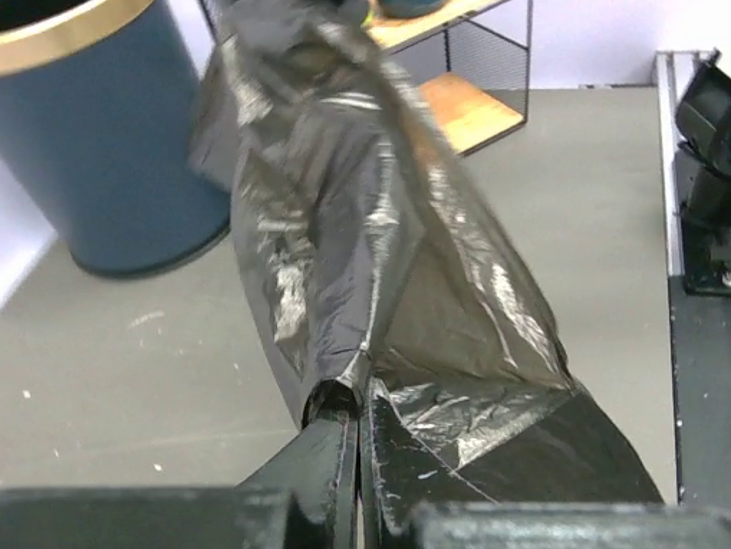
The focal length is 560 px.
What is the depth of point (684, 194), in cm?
55.7
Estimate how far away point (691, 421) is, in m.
0.417
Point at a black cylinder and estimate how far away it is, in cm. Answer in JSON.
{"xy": [72, 72], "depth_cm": 46.7}
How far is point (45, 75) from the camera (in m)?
0.460
